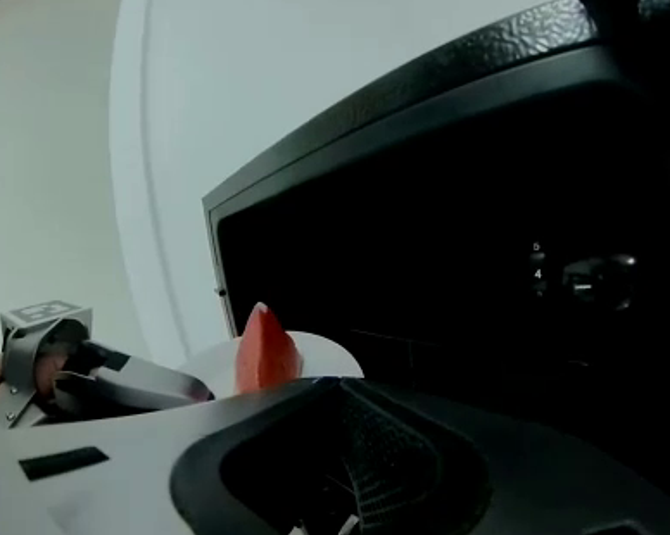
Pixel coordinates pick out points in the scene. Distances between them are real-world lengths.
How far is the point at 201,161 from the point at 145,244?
0.251 m

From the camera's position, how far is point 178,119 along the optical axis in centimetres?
56.3

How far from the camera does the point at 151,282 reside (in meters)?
0.577

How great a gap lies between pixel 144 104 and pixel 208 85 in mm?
181

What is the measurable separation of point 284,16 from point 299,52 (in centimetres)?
15.4

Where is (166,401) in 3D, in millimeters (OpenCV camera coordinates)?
(-104, 84, 138)

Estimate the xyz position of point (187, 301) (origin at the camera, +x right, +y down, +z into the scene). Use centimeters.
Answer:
(-37.3, 8.8, 61.1)

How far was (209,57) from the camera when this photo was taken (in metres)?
0.562

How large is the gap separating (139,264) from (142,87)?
0.482 m

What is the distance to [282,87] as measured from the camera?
62.6 centimetres

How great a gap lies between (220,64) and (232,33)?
12.0cm

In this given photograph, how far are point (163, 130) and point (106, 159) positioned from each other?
0.169 meters

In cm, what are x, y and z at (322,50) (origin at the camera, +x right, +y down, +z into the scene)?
(-4.1, -65.3, 64.3)

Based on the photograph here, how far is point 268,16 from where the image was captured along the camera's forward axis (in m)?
0.587

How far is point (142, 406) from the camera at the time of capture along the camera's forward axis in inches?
5.17

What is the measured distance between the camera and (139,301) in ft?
1.873

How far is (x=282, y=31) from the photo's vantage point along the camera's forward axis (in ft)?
1.985

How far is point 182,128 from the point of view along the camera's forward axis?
568 mm
